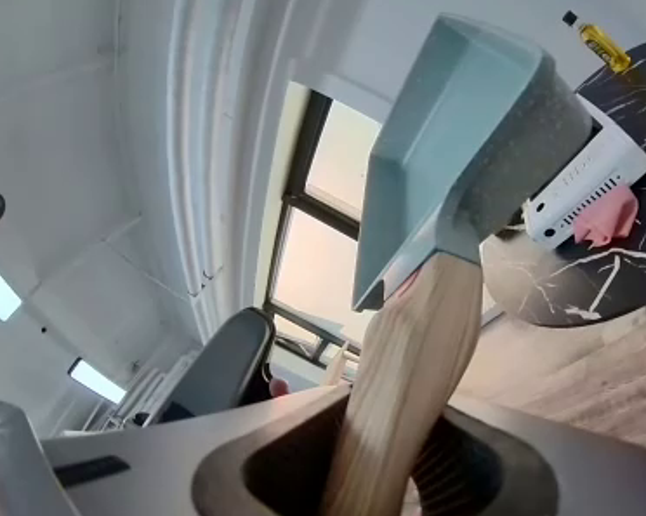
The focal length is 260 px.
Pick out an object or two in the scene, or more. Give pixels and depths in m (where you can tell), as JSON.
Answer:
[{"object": "pan", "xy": [468, 138]}, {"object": "stove", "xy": [584, 179], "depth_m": 0.295}, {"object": "handle", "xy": [389, 416]}]

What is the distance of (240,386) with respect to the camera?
141mm

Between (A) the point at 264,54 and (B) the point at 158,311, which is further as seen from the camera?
(B) the point at 158,311

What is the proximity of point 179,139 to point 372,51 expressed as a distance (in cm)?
95.5

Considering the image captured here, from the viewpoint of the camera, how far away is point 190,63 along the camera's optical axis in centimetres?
90.9

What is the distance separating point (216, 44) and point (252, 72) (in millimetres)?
353

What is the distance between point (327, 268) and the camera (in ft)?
8.30

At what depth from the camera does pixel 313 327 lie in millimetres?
3337

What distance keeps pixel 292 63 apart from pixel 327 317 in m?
2.57

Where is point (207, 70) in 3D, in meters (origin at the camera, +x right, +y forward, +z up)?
(-0.555, 1.046, 0.829)

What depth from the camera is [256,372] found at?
0.15 meters

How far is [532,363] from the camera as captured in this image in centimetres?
107.8

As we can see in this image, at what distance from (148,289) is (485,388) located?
12.770ft

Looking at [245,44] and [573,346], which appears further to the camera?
[245,44]

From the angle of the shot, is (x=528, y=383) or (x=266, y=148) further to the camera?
(x=266, y=148)

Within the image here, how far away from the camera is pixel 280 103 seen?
1.35 meters

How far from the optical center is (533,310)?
402 mm

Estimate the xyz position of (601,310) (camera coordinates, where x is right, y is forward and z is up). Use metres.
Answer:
(0.398, 0.244, -0.077)
